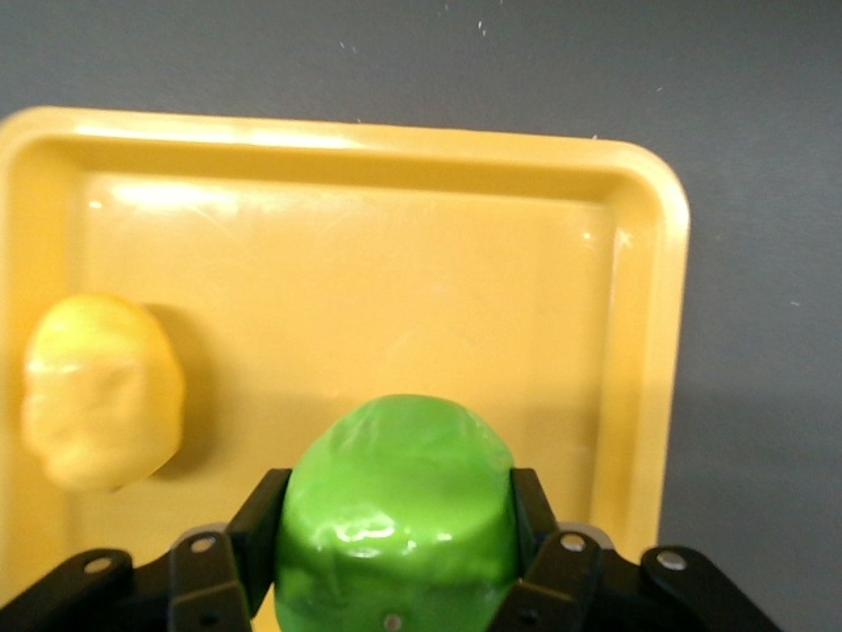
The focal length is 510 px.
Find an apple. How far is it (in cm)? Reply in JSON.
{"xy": [399, 515], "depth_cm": 11.8}
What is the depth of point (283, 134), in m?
0.229
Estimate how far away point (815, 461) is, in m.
0.268
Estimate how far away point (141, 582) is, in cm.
10.7
